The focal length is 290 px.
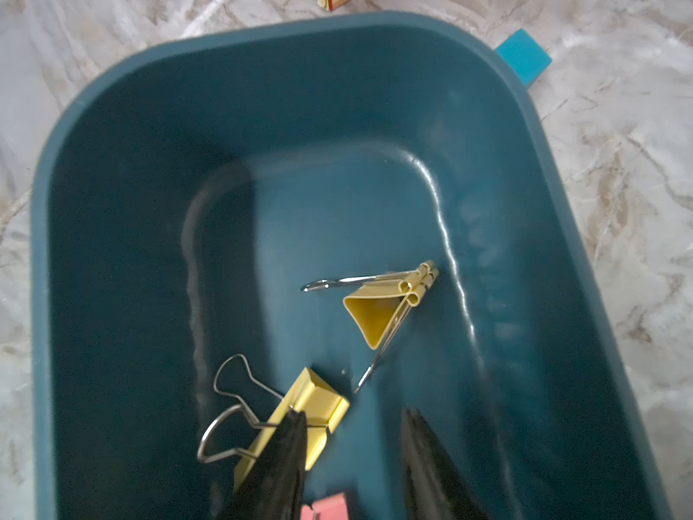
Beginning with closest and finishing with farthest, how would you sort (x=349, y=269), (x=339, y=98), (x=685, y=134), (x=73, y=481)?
(x=73, y=481)
(x=339, y=98)
(x=349, y=269)
(x=685, y=134)

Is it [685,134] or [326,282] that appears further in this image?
[685,134]

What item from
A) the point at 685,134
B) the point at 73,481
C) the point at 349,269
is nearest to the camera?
the point at 73,481

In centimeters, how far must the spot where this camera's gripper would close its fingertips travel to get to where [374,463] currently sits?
5.8

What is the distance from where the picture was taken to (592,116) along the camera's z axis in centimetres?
17.5

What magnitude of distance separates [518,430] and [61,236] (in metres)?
0.18

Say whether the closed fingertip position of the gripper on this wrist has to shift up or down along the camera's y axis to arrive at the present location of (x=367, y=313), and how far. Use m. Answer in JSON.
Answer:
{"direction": "up", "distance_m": 0.032}

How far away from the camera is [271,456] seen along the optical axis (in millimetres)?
74

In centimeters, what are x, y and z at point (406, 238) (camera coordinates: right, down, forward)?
(3.2, -1.1, 15.4)

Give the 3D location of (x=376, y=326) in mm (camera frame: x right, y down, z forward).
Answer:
(11, 22, 105)

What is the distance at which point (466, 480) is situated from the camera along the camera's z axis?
136mm

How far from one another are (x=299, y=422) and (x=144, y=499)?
0.217 ft

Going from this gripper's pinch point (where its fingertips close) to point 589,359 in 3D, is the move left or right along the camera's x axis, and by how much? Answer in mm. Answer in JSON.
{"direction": "right", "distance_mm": 74}

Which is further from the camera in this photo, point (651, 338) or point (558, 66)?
point (558, 66)

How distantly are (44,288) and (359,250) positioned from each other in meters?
0.12

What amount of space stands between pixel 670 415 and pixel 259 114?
0.814ft

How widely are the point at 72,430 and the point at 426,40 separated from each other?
161mm

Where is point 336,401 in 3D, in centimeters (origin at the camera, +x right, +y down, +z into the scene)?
(-0.4, 5.9, 13.2)

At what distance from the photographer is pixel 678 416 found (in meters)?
0.15

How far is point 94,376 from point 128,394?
0.051 ft

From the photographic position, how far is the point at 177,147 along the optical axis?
13.2 centimetres

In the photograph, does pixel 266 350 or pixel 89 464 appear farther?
pixel 266 350

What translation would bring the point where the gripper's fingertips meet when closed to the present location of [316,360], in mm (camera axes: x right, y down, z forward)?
(-18, -4, 49)

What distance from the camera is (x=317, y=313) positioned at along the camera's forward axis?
0.484 feet

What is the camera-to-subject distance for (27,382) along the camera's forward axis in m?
0.14

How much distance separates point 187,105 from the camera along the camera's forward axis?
11.7cm

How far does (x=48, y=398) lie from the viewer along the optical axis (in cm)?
8.0
